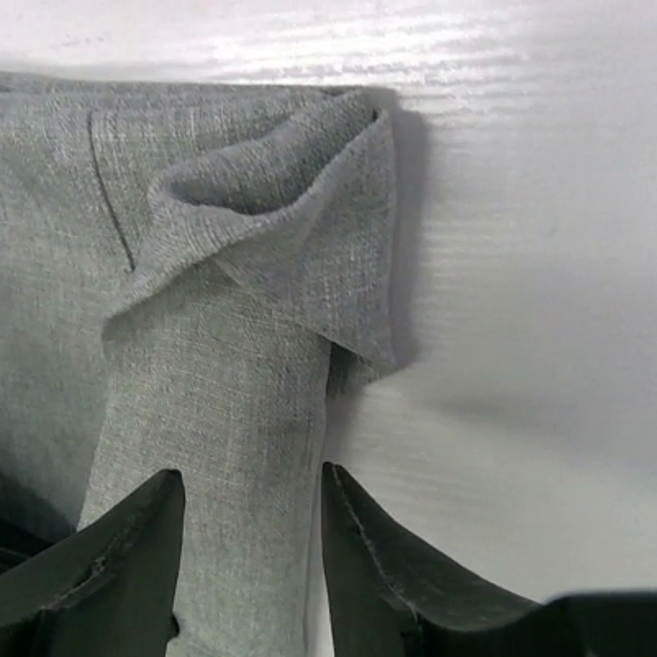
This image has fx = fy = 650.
sideways offset of the cloth at <192, 233> from fingertips: Left: 1.2 centimetres.
TCP to the cloth at <192, 233> along tool axis: 3.7 centimetres.
